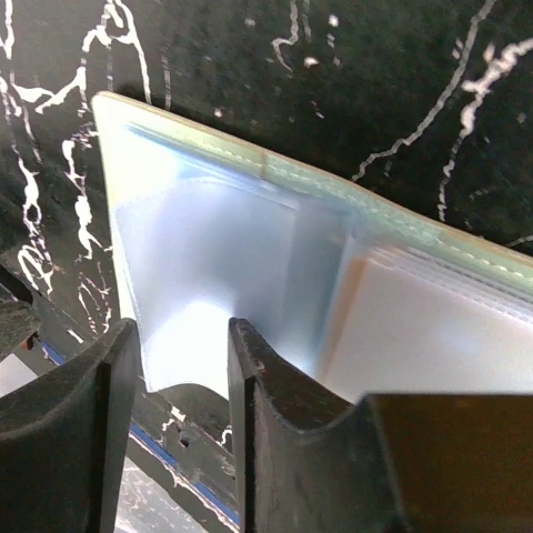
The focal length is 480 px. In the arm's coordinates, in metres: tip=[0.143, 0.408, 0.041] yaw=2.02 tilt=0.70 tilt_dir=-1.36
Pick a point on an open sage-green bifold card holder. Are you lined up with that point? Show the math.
Open sage-green bifold card holder: pixel (444, 238)
Where the gripper would land, going straight down: (210, 301)
Offset right in the picture ~ 0.058 m
Offset up in the picture ~ 0.051 m
Picture right, in the arm's axes = (cos(yaw), sin(yaw)) = (cos(2.02), sin(2.02)) = (-0.434, 0.901)
Picture up, in the arm's axes = (-sin(yaw), cos(yaw)) = (-0.901, -0.434)
Move = offset right * picture right + offset up * picture up = 0.058 * (-0.434, 0.901) + 0.051 * (-0.901, -0.434) = (-0.071, 0.030) m
Goal = tip + move = (0.143, 0.408) + (-0.071, 0.030) = (0.072, 0.438) m
Length of the move = sqrt((-0.071)**2 + 0.030**2) = 0.077 m
Lined up (within 0.02 m)? 0.077 >= 0.02, so no
